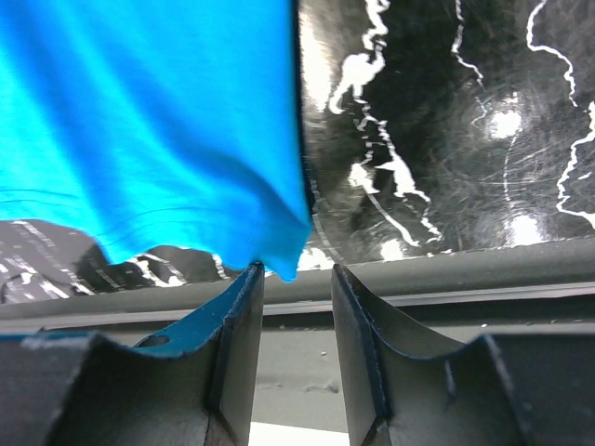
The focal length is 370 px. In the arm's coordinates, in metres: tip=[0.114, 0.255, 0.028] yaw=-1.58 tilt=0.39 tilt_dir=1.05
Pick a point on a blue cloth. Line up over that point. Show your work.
Blue cloth: at (150, 121)
Going straight down, the gripper lands at: (311, 244)
Gap right in the picture ≈ -0.061 m
Gap up in the picture ≈ 0.053 m
Picture right, in the arm's axes = (cos(yaw), sin(yaw)) = (cos(-1.58), sin(-1.58)) = (-0.009, -1.000)
Picture up, in the arm's axes = (-sin(yaw), cos(yaw)) = (1.000, -0.009)
Move = gap right × picture right + gap up × picture up = -0.061 × (-0.009, -1.000) + 0.053 × (1.000, -0.009) = (0.054, 0.061) m
New position = tip + move = (0.114, 0.255) + (0.054, 0.061) = (0.168, 0.316) m
Length of the move = √(0.054² + 0.061²) = 0.081 m
Lined up already (within 0.02 m)? 0.081 ≥ 0.02, so no
